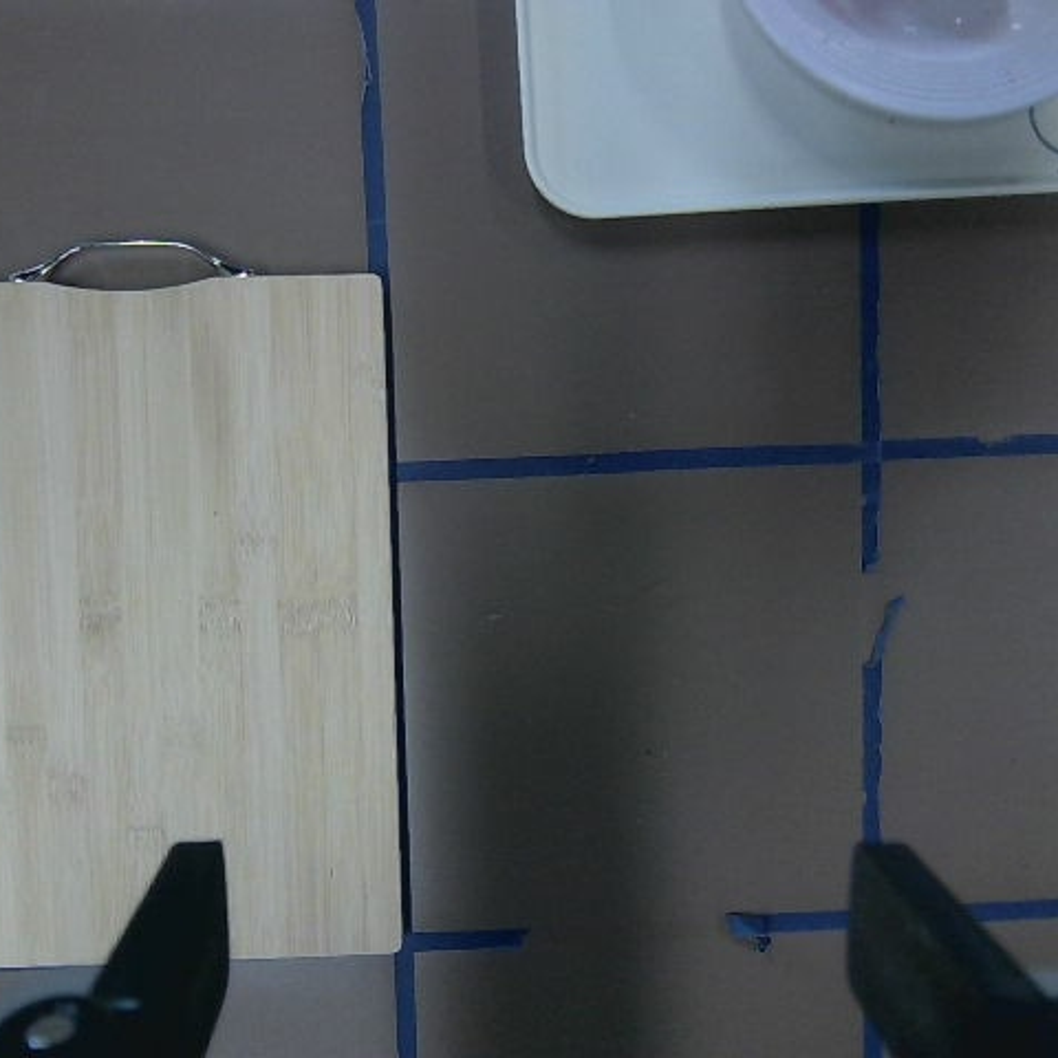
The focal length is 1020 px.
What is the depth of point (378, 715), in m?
0.497
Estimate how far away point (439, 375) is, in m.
0.498
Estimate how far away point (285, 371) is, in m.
0.486
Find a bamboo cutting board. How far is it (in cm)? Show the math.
Position in the image: (139, 508)
Edges: (127, 294), (149, 876)
Span in the image = √((149 − 127)² + (876 − 294)²) = 582 px
True span ≈ 28.1 cm
Depth = focal length × true span / span in the image = 1020 × 28.1 / 582 = 49.2 cm
